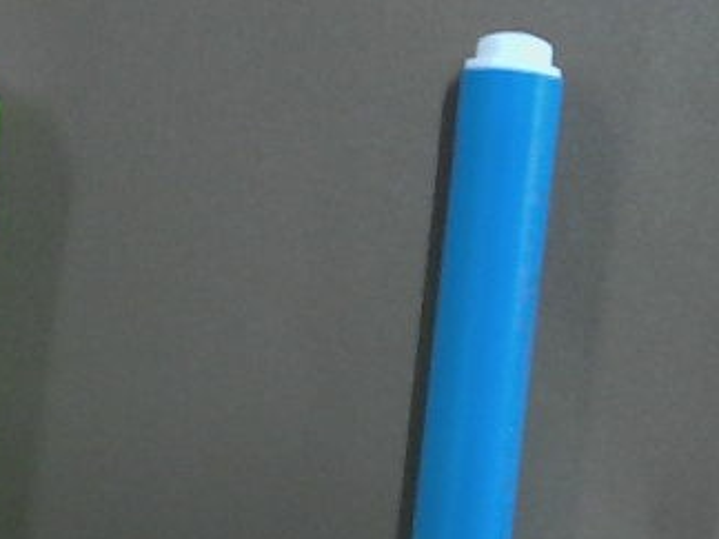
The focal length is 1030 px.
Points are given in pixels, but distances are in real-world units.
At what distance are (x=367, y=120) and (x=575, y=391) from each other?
0.184 feet

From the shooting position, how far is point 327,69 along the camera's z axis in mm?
167

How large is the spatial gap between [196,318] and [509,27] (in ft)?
0.23

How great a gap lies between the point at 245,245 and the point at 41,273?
3.3 centimetres

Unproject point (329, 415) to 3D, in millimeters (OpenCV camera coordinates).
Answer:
(-5, 24, 171)

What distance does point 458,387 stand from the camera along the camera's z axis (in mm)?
158

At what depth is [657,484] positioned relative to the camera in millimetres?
169

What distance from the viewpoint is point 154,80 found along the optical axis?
0.554 ft

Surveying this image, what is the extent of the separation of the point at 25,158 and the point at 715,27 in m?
0.12

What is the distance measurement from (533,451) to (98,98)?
9.1cm

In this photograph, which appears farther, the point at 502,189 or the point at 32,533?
the point at 32,533

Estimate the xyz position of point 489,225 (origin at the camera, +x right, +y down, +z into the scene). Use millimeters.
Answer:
(20, -7, 156)

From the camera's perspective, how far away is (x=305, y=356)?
0.560 feet

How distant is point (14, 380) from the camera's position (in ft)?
0.57

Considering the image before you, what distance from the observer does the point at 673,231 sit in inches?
6.52

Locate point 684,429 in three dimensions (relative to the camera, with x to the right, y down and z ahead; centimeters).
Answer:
(5.3, 2.6, 16.8)

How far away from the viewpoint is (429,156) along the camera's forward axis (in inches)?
6.59

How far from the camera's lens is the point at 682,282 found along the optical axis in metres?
0.17

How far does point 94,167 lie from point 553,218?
75mm
